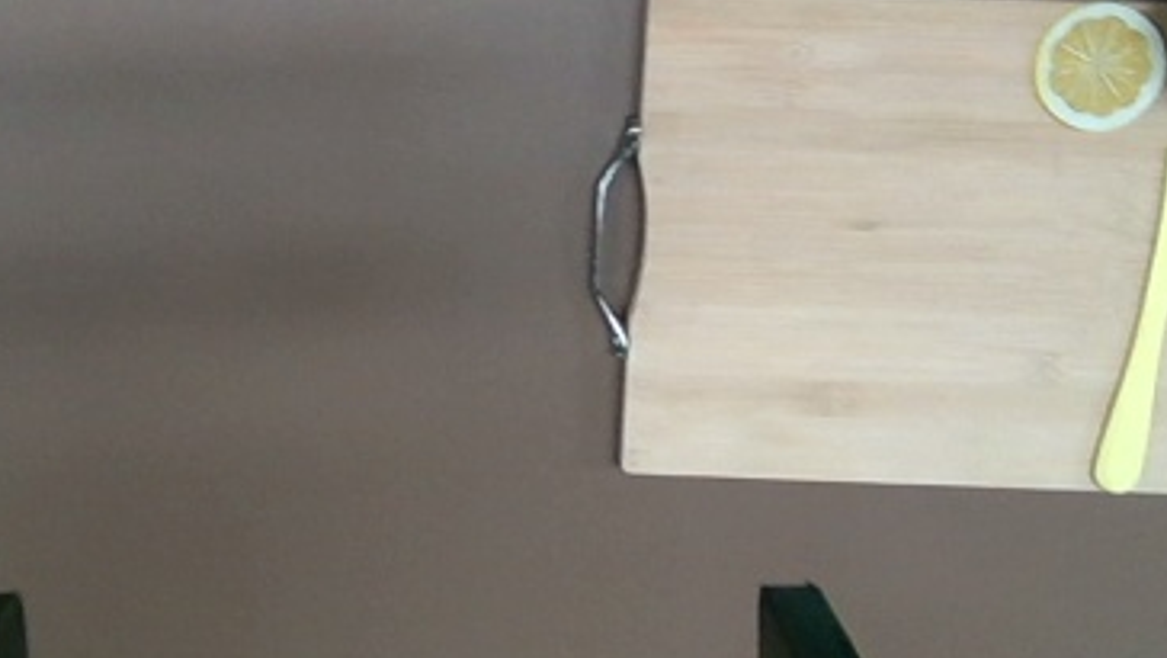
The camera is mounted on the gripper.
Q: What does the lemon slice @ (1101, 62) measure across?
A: 5.8cm
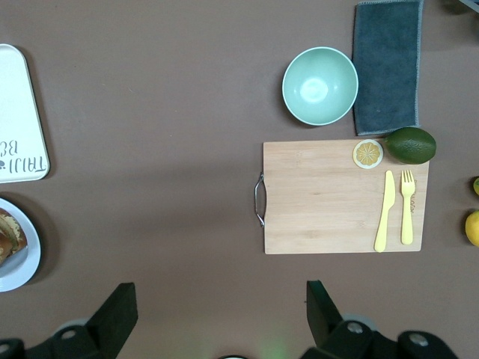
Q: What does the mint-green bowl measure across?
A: 13.3cm
